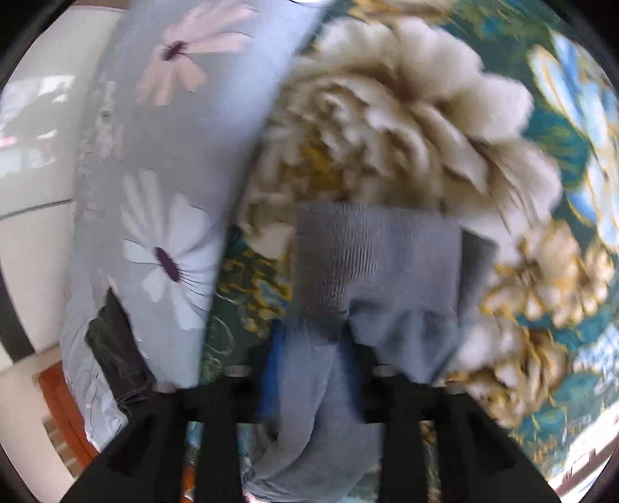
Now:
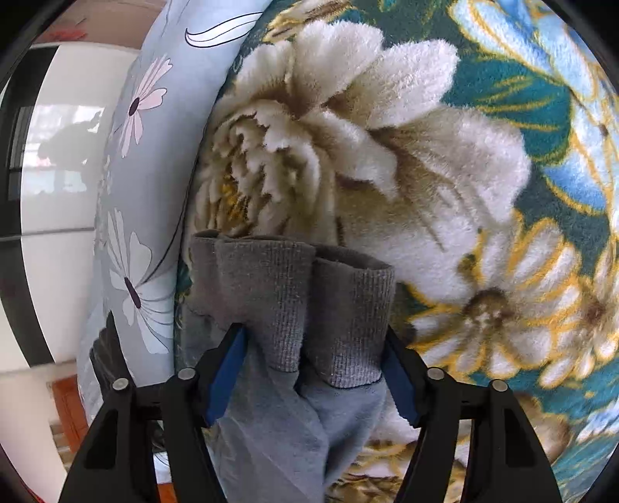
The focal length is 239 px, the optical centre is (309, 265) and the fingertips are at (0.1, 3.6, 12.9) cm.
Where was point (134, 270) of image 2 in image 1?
[176, 238]
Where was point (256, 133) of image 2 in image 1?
[355, 106]
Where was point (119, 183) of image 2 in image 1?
[150, 138]
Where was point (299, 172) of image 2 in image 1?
[408, 156]
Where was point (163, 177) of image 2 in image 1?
[233, 131]
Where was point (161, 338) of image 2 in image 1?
[200, 312]
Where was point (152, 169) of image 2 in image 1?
[222, 120]
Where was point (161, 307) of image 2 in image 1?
[206, 277]
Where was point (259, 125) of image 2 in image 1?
[359, 100]
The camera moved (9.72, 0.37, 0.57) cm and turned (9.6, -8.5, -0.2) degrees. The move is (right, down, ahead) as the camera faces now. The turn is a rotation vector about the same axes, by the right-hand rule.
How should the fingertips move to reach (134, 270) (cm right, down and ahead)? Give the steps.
Match in image 1: (176, 238)
Lens distortion: too large to triangulate
Depth by eye ≈ 20.9 cm
Right of the camera ≈ -19.0 cm
Down from the camera ≈ 0.6 cm
Offset = (right, down, depth) − fingertips = (-19.0, 0.6, 20.9) − (0.1, 3.6, 12.9) = (-19.1, -3.0, 8.0) cm
Between the fingers? no
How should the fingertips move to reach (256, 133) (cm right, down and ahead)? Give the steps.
Match in image 1: (355, 106)
Lens distortion: too large to triangulate
Depth by eye ≈ 15.3 cm
Right of the camera ≈ -3.9 cm
Down from the camera ≈ -9.7 cm
Offset = (right, down, depth) − fingertips = (-3.9, -9.7, 15.3) − (0.1, 3.6, 12.9) = (-4.0, -13.3, 2.4) cm
Between the fingers? no
